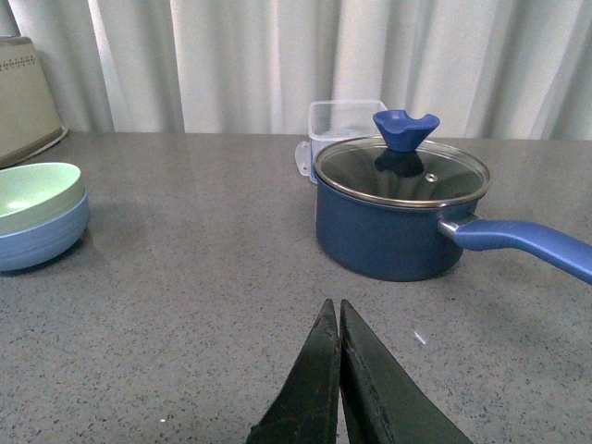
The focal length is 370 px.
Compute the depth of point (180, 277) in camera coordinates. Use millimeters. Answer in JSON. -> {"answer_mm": 356}
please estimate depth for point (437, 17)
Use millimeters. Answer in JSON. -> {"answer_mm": 621}
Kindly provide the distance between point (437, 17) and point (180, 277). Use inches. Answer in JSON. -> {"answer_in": 23.6}
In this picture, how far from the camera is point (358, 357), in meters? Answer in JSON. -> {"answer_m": 0.076}
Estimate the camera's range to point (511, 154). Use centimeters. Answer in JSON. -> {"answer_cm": 64.3}
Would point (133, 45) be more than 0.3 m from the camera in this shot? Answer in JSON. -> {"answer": true}
